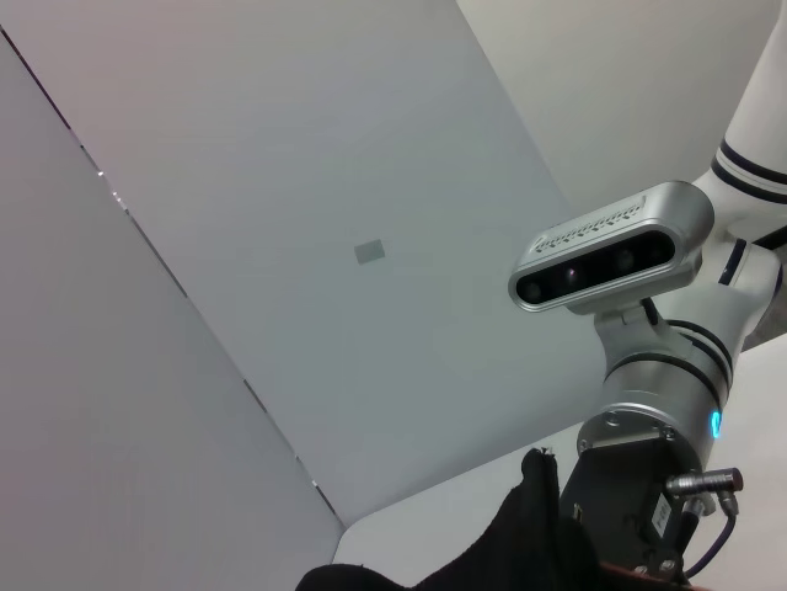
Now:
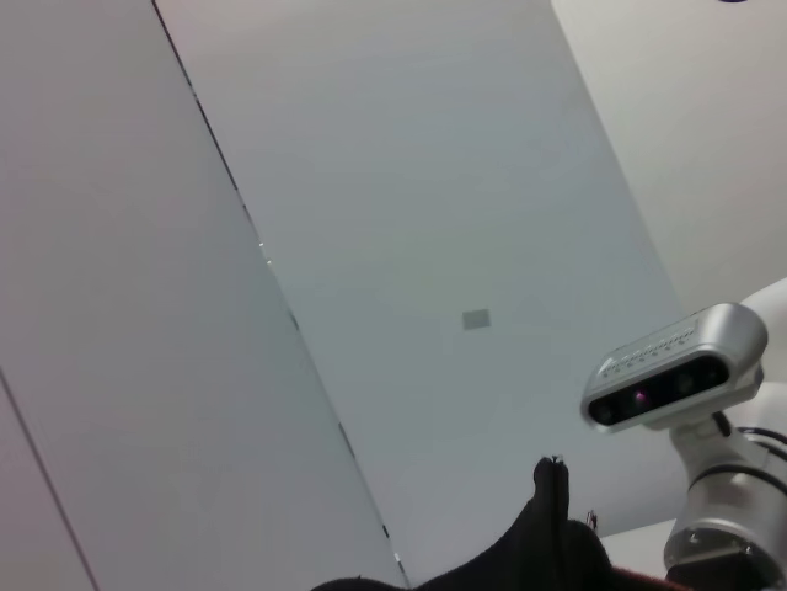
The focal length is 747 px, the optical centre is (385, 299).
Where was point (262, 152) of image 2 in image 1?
[102, 97]
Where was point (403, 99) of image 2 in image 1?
[253, 19]
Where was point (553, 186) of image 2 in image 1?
[429, 99]
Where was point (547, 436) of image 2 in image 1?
[457, 357]
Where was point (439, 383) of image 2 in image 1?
[341, 322]
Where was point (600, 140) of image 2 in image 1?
[471, 43]
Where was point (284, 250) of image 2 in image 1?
[149, 205]
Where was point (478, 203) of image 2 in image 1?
[354, 127]
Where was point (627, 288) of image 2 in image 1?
[517, 197]
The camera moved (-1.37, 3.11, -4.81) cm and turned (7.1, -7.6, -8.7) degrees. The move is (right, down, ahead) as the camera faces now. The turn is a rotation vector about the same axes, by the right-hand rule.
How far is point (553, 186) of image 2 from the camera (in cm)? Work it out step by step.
Same point in image 1: (429, 99)
Lens distortion: small
Corrected for the turn = (429, 99) rotated by (-7.1, 7.6, 8.7) degrees = (550, 209)
Parallax in y = 209 - 186 = 23 px
Pixels from centre = 209 - 299 = -90 px
Depth = (focal length × move down - pixels from centre × move ahead) / parallax = (747 × 3.11 - (-90) × (-4.81)) / 23 = (2323.17 - 432.9) / 23 = 1890.27 / 23 = 82.2 cm
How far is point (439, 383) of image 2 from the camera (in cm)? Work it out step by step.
Same point in image 1: (341, 322)
Lens distortion: small
Corrected for the turn = (341, 322) rotated by (-7.1, 7.6, 8.7) degrees = (430, 416)
Parallax in y = 416 - 383 = 33 px
Pixels from centre = 416 - 299 = 117 px
Depth = (focal length × move down - pixels from centre × move ahead) / parallax = (747 × 3.11 - 117 × (-4.81)) / 33 = (2323.17 - (-562.77)) / 33 = 2885.94 / 33 = 87.5 cm
